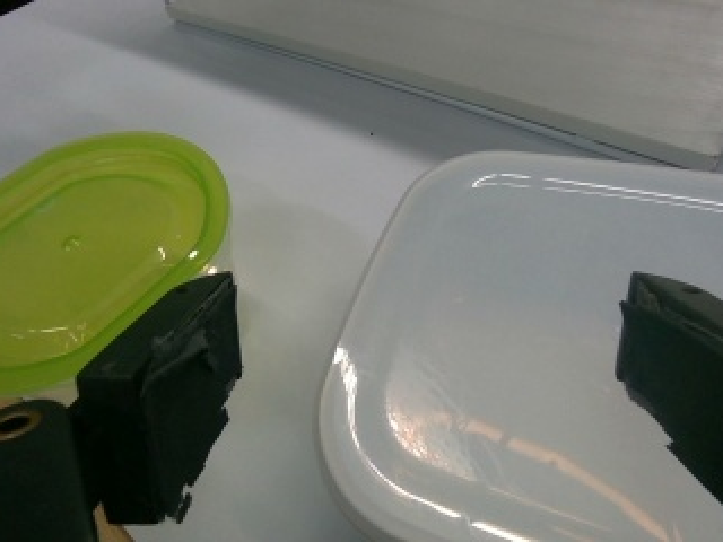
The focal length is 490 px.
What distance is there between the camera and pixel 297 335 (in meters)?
0.199

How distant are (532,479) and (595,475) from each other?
2.2 cm

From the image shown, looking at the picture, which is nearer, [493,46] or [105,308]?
[105,308]

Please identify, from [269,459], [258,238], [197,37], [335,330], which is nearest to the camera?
[269,459]

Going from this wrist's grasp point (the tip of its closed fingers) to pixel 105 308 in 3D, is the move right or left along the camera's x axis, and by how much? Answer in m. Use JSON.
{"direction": "left", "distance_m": 0.089}

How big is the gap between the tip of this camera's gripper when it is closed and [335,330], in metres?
0.090

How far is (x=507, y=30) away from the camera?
0.284 meters

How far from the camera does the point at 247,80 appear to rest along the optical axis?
1.067 feet

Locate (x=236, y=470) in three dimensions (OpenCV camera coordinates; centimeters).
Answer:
(-4.3, 6.8, 17.0)

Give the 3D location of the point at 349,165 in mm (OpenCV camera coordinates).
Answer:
(-6, -55, 256)

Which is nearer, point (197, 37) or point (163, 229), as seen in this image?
point (163, 229)

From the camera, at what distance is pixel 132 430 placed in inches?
2.44

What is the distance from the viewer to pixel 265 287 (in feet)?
0.709

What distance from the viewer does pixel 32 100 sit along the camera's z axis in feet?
1.155

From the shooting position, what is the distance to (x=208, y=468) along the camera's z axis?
0.564 ft

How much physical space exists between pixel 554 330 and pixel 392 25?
228 millimetres

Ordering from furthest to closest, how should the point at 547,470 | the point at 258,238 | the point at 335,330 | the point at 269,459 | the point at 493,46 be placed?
the point at 493,46 → the point at 258,238 → the point at 335,330 → the point at 269,459 → the point at 547,470

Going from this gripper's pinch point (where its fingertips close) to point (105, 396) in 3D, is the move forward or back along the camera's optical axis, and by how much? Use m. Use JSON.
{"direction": "back", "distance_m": 0.051}

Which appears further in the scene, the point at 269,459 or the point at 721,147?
the point at 721,147

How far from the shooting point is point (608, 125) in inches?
8.66

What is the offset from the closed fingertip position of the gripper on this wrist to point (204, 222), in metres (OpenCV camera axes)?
(-0.066, -0.022, 0.052)

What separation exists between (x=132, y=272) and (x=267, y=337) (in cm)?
6.2

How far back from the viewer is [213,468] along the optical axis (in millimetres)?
172

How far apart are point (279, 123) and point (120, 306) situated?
0.569 feet

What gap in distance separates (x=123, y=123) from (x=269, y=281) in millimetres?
177

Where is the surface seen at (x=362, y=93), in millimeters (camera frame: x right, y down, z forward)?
(1, -106, 293)

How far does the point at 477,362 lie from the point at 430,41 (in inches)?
8.15
